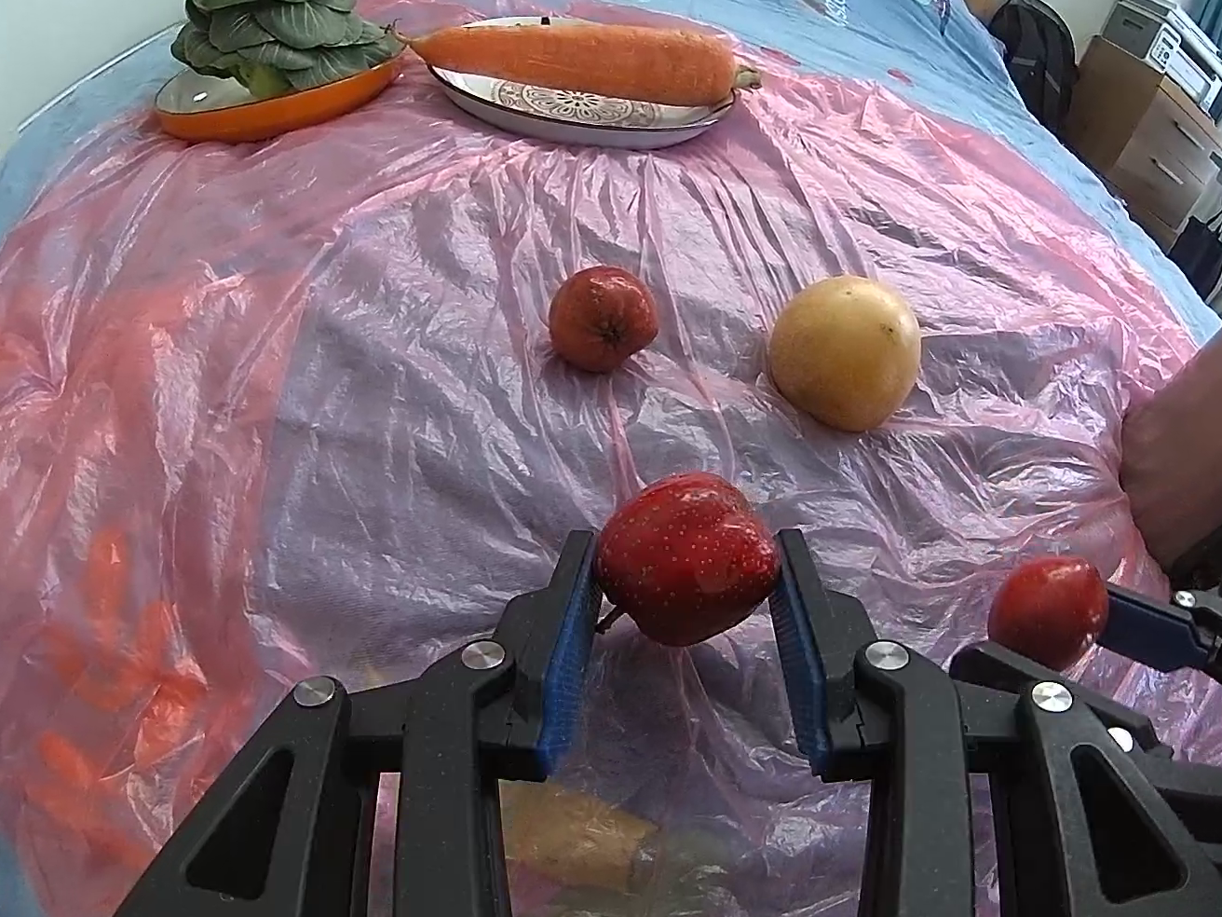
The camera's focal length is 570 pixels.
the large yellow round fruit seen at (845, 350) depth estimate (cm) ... 17
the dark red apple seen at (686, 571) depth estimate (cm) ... 10
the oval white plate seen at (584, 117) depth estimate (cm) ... 27
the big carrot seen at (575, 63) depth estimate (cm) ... 27
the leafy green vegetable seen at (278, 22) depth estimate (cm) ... 20
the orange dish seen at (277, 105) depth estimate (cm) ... 21
